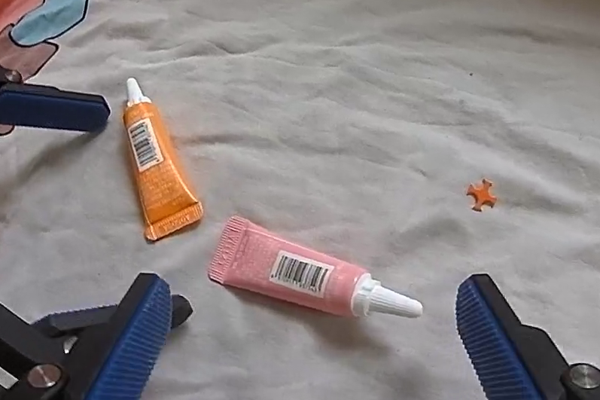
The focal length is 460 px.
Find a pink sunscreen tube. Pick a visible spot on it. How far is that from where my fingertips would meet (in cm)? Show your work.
Where the fingertips would meet: at (315, 289), depth: about 12.9 cm
Pink sunscreen tube: at (254, 259), depth: about 15.4 cm
Ahead = object depth - fingertip depth = 15.4 - 12.9 = 2.5 cm
Right of the fingertips: about -2.1 cm
Down from the fingertips: about -0.3 cm
Distance = sqrt(ahead^2 + right^2 + down^2) = sqrt(2.5^2 + (-2.1)^2 + (-0.3)^2) = 3.3 cm
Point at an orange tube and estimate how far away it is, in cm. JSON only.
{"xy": [165, 194], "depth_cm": 16.9}
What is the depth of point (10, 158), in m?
0.201
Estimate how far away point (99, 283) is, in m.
0.164
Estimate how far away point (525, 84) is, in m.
0.172
